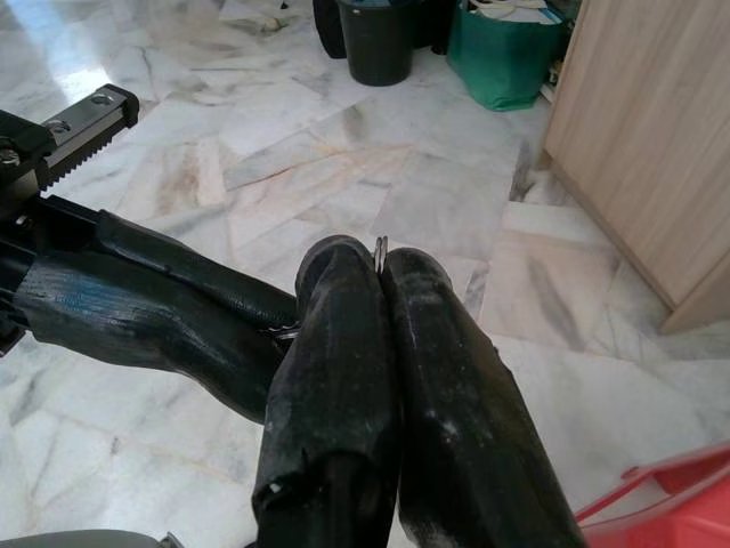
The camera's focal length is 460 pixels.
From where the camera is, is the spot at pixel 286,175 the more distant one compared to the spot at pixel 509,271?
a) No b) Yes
b) Yes
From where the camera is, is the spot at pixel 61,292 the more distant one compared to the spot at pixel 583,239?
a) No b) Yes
a) No
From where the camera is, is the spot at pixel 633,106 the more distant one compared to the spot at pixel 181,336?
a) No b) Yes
b) Yes
